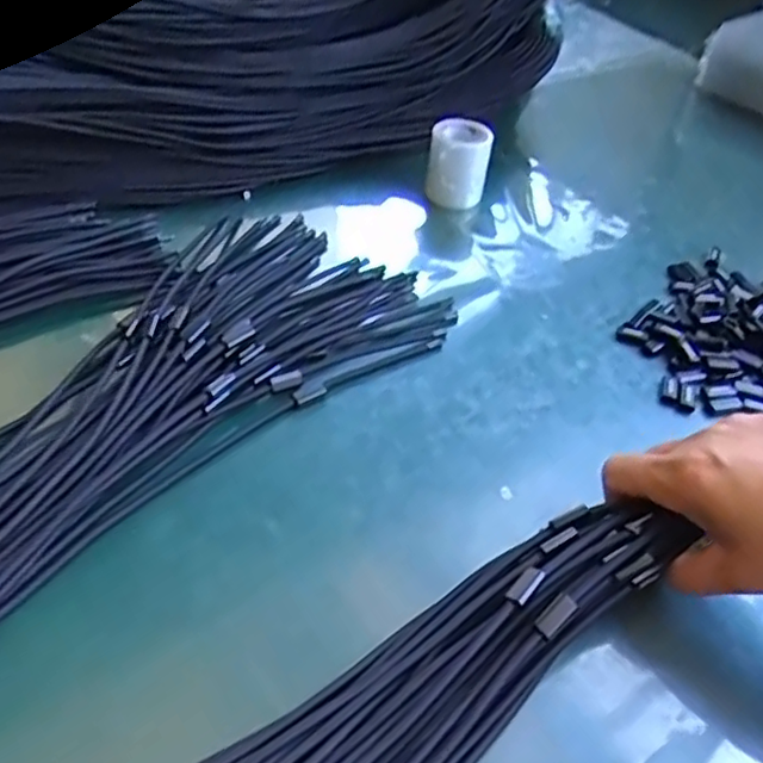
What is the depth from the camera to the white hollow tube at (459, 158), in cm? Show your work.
Opposite edges: (459, 117), (459, 210)
True size across the line of sight ~ 7.0 cm
Apparent size = 210 - 117 = 93 px
Focal length ~ 770 px
Depth = focal length * true size / apparent size = 770 * 7.0 / 93 = 58.0 cm
